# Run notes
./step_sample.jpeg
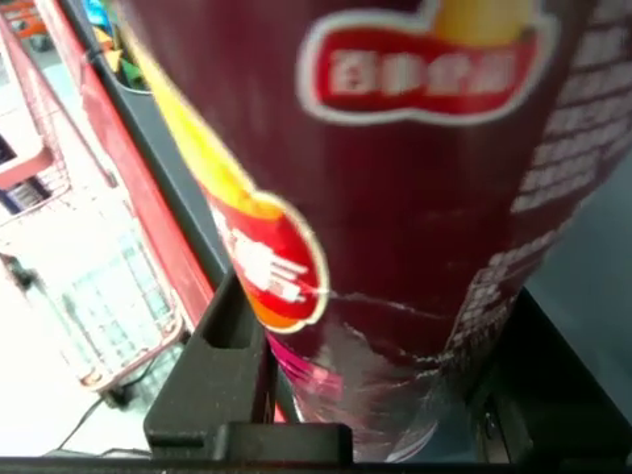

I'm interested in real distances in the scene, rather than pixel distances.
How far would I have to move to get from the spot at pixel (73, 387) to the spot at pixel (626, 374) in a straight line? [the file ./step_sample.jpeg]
1315 mm
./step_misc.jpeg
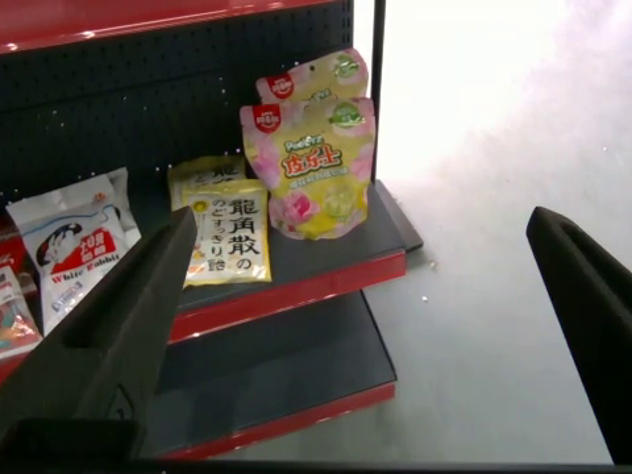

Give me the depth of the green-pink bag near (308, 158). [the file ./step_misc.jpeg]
587 mm
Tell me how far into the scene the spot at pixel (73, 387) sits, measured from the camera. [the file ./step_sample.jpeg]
1193 mm
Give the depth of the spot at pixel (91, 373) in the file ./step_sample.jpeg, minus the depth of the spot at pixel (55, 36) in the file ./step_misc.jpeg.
903 mm
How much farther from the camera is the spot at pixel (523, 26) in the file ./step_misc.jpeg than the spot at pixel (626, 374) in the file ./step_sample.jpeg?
1832 mm
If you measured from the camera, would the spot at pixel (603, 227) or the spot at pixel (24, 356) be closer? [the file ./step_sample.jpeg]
the spot at pixel (603, 227)
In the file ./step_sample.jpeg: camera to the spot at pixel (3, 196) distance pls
636 mm
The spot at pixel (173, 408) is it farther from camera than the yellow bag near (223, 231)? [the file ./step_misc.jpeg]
yes
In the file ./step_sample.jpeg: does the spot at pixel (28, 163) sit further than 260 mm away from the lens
yes
